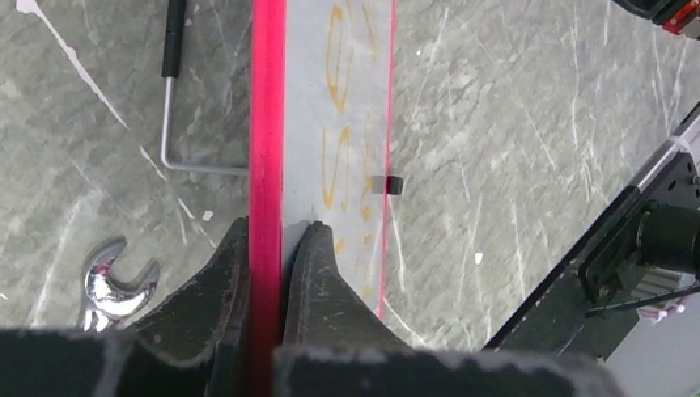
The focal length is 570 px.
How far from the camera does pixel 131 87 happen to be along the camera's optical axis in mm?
323

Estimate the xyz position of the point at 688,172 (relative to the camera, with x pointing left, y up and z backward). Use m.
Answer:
(-0.364, 0.029, -0.637)

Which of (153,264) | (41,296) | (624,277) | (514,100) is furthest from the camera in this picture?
(624,277)

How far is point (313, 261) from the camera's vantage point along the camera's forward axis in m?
0.110

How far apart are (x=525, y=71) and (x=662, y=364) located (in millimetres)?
391

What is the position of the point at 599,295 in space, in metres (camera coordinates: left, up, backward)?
(-0.242, -0.094, -0.575)

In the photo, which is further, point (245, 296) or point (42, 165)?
point (42, 165)

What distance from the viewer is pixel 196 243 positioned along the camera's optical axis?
35.9 cm

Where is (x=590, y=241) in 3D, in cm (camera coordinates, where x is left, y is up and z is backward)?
(-23.3, -4.1, -57.2)

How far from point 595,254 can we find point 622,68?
0.602ft

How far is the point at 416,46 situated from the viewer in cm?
43.1

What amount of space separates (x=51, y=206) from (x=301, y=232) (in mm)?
244

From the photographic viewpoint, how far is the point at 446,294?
18.94 inches

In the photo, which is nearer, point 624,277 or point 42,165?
point 42,165

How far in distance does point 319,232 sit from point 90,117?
0.778 feet

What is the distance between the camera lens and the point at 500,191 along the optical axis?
49.9cm

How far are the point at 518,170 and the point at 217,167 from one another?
276mm

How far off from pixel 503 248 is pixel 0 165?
39.5cm

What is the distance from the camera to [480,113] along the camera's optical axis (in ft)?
1.559

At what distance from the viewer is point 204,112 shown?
0.349m

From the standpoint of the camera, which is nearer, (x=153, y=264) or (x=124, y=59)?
(x=124, y=59)

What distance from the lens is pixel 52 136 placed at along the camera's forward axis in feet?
0.996

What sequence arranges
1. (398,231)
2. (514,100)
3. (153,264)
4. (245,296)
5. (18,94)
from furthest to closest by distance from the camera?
(514,100)
(398,231)
(153,264)
(18,94)
(245,296)
